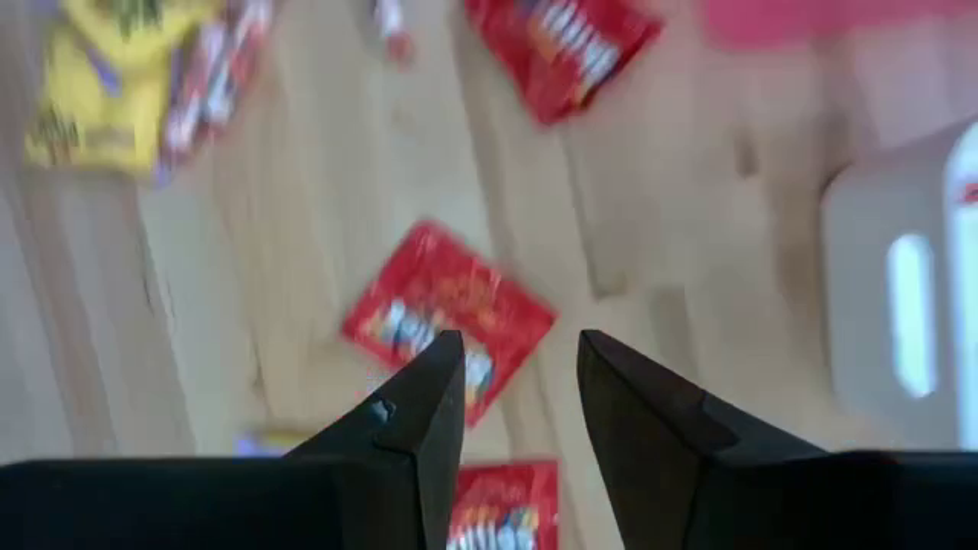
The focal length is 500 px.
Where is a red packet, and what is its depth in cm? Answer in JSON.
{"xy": [439, 291], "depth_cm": 24.5}
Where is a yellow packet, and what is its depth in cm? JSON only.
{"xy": [97, 129], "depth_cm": 24.2}
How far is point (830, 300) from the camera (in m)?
0.228
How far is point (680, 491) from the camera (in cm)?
6.7
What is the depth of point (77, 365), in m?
0.267
